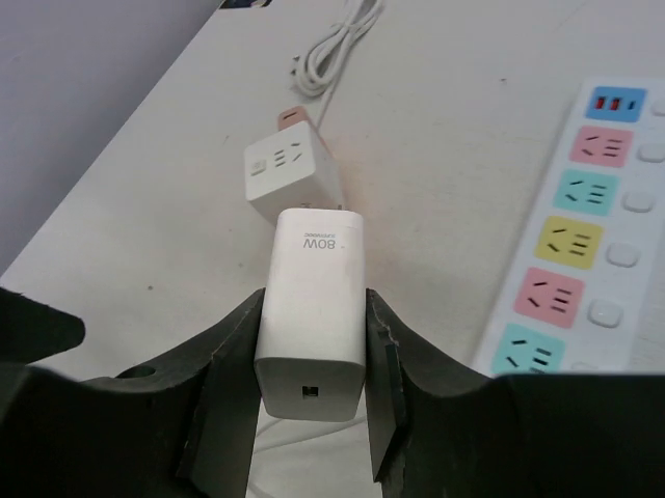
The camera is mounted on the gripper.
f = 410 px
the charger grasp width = 30 millimetres.
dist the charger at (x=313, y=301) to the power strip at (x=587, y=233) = 228 millimetres.
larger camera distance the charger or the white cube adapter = The white cube adapter.
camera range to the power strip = 265 millimetres.
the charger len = 71 millimetres.
